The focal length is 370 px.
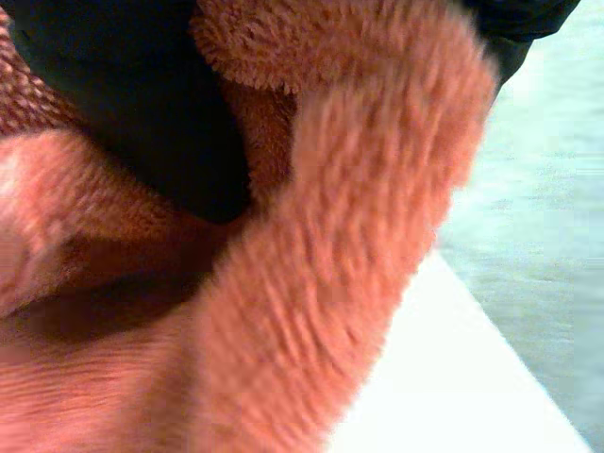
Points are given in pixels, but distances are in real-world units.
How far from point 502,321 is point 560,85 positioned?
0.367 metres

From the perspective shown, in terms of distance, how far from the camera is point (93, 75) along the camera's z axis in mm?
61

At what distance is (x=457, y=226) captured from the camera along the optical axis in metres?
0.551

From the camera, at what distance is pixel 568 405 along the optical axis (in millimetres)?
678

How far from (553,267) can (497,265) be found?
0.089 m

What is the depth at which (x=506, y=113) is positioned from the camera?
494mm

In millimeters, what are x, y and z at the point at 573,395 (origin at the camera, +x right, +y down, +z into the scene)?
(499, 314, 670)

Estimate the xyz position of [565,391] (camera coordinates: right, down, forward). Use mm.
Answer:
(483, 304, 666)

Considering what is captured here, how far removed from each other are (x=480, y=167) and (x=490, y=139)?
4.0 cm

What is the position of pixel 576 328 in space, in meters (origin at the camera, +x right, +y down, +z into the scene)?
(0.465, 0.177, 0.617)

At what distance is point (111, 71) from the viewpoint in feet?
0.201

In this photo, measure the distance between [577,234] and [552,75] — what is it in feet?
0.794

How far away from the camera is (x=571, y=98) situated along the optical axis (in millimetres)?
487

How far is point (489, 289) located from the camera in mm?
590

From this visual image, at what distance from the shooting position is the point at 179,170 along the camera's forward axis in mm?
78

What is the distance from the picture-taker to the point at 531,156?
1.688ft

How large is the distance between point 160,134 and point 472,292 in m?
0.615
